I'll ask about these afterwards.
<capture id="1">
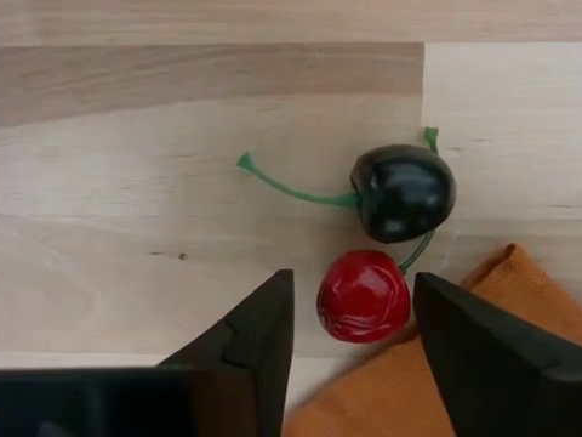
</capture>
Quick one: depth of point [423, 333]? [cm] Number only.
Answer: 9.7
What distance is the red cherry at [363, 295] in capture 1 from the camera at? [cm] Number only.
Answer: 10.0
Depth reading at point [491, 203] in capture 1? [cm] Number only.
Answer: 10.9
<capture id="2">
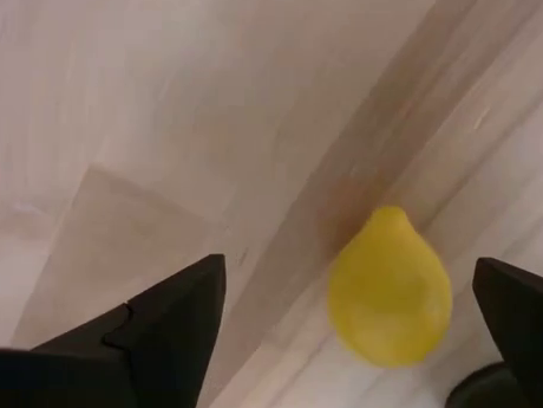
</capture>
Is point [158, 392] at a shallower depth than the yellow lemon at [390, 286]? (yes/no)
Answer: yes
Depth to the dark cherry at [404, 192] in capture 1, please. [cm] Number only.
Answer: 9.2
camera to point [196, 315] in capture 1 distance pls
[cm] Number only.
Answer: 12.7
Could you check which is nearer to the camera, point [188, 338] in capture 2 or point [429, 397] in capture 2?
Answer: point [188, 338] in capture 2
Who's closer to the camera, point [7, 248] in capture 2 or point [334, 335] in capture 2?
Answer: point [7, 248] in capture 2
